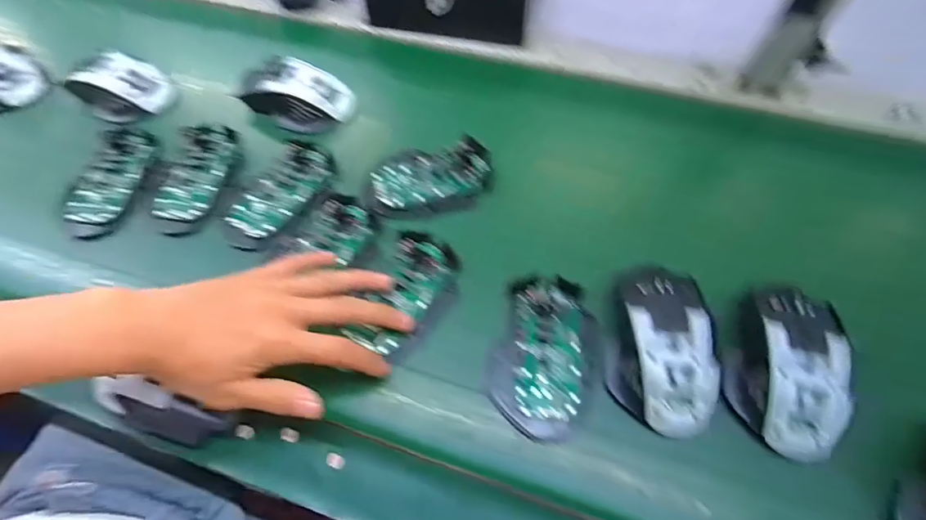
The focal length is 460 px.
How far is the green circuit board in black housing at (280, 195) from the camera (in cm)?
41.8
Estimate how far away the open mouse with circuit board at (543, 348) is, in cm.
33.4
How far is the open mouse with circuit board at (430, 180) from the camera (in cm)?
41.8
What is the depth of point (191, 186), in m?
0.417
